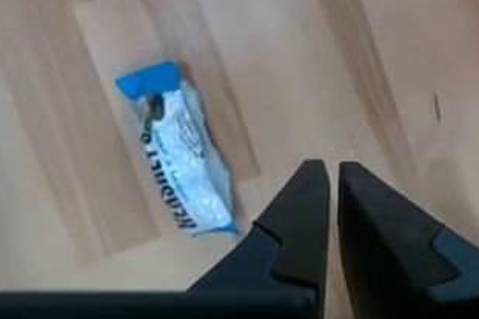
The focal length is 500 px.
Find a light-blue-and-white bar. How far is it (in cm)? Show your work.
Pixel: (182, 153)
Edges: (148, 66), (215, 232)
Apparent size = sqrt((215 - 148)^2 + (232 - 66)^2) = 179 px
Actual size ≈ 8.2 cm
Depth = focal length * actual size / apparent size = 500 * 8.2 / 179 = 22.9 cm
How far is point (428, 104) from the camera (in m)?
0.243
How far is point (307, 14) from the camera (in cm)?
23.8
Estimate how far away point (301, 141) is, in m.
0.245
